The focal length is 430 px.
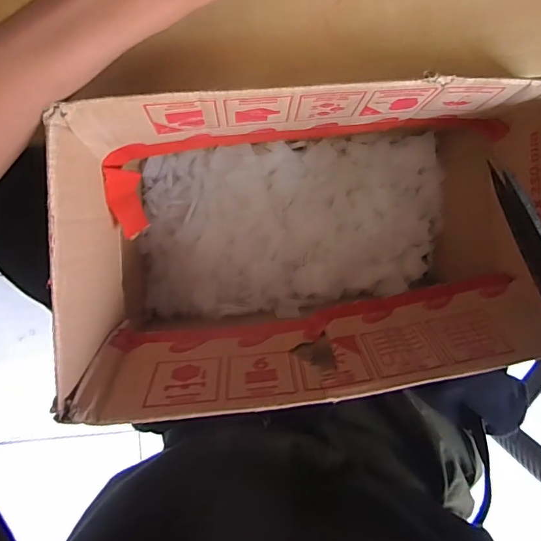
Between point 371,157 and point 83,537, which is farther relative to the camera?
point 371,157

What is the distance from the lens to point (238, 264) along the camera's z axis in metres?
0.420

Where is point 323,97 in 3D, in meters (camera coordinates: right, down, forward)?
(0.032, -0.105, 0.244)

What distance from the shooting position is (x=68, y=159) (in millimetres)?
242

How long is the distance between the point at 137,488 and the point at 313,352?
157 mm

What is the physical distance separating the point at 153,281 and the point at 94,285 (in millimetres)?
149

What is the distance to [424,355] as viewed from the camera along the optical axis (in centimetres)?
27.0

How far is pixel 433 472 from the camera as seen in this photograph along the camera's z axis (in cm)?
41.4

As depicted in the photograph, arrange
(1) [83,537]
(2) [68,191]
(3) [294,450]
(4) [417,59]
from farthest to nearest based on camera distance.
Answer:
(3) [294,450], (1) [83,537], (4) [417,59], (2) [68,191]

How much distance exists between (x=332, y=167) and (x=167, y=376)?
0.252 m

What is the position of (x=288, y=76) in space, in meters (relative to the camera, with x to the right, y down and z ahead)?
(0.013, -0.137, 0.283)

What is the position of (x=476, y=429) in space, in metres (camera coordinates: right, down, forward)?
(0.208, 0.154, 0.453)

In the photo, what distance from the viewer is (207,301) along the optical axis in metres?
0.428

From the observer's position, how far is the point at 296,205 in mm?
426

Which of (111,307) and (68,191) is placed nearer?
(68,191)

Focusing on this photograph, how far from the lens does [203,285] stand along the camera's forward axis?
0.425m

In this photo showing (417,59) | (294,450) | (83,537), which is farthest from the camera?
(294,450)

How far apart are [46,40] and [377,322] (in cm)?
25.9

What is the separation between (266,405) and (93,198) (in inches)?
6.46

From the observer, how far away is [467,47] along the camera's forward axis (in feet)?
0.886

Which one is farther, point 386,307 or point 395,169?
point 395,169

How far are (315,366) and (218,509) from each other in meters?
0.150

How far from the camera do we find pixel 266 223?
414 millimetres
